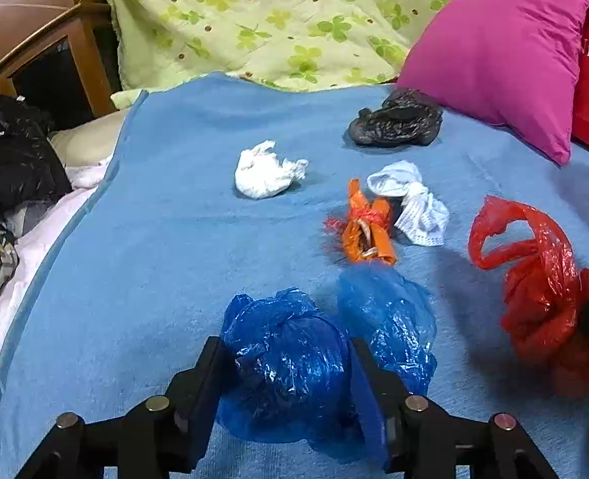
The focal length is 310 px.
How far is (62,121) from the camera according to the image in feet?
2.375

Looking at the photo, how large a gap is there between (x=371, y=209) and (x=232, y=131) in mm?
349

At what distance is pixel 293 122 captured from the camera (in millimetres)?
480

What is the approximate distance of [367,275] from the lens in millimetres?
153

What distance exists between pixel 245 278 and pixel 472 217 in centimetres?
19.6

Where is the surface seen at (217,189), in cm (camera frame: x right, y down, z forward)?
(-8.8, -5.8, 34.5)

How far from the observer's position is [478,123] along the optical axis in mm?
390

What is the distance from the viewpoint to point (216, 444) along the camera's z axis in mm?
135

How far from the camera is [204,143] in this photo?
1.571ft

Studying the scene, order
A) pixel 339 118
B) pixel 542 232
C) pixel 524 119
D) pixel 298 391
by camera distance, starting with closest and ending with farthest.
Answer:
pixel 298 391
pixel 542 232
pixel 524 119
pixel 339 118

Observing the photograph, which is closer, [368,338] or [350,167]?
[368,338]

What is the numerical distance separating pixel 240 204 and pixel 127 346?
176 mm

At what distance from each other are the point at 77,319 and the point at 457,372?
0.963 feet

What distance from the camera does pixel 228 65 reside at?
0.737m

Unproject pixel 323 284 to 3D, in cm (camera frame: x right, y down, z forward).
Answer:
(2.0, 3.1, 21.1)

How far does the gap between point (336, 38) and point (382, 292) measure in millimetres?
882

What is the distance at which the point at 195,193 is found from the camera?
34.9 centimetres

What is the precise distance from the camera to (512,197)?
0.247 meters

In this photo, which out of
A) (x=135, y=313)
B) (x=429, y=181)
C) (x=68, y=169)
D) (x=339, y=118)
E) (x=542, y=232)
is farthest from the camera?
(x=68, y=169)

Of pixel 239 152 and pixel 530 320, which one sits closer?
pixel 530 320

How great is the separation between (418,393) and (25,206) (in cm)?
64.4

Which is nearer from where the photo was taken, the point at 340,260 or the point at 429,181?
the point at 340,260

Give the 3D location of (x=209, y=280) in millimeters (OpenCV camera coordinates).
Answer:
(-66, 31, 231)
